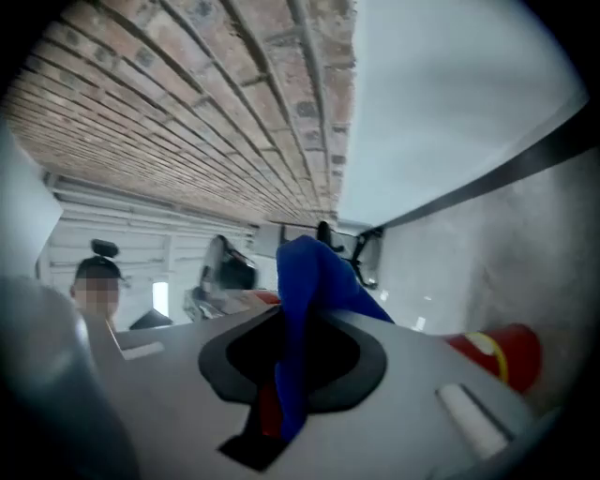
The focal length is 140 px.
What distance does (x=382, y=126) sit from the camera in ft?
0.542

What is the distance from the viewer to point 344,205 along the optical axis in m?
0.645

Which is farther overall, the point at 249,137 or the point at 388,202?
the point at 388,202

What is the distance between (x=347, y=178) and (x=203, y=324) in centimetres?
44.2

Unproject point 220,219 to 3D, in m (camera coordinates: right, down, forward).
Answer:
(-1.435, -0.293, 2.432)

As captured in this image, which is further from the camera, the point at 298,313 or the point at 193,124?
the point at 193,124

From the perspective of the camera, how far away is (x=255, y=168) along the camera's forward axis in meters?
0.434

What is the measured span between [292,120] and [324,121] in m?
0.059

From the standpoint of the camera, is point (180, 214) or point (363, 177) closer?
point (363, 177)

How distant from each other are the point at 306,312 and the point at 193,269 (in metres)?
3.033

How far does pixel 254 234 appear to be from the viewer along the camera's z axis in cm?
356.0

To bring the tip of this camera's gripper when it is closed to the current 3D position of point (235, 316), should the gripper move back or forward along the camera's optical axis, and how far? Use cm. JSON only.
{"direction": "back", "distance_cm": 3.0}

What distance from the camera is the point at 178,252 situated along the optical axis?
1.960m

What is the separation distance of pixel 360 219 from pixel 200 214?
7.434 feet

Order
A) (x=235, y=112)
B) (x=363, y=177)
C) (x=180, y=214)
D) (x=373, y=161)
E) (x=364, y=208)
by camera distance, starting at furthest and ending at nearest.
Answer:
(x=180, y=214) → (x=364, y=208) → (x=363, y=177) → (x=373, y=161) → (x=235, y=112)

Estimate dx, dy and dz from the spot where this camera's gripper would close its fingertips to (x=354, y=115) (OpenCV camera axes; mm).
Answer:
(95, -239, 65)

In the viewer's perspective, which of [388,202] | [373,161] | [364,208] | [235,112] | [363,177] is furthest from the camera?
[364,208]

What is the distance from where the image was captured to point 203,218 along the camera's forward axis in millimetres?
2040

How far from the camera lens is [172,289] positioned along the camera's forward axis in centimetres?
180.5

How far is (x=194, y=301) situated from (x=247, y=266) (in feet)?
0.391

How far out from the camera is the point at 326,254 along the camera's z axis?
0.356ft

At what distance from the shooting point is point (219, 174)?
0.512 metres

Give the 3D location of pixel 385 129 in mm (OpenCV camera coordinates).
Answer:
(138, -166, 169)

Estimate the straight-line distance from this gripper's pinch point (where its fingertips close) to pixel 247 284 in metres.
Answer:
0.163

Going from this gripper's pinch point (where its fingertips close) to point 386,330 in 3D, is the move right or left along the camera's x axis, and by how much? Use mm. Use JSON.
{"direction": "right", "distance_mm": 53}

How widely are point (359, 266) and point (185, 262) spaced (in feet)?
8.951

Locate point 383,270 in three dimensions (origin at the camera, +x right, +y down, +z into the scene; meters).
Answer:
(0.501, 0.204, 0.737)
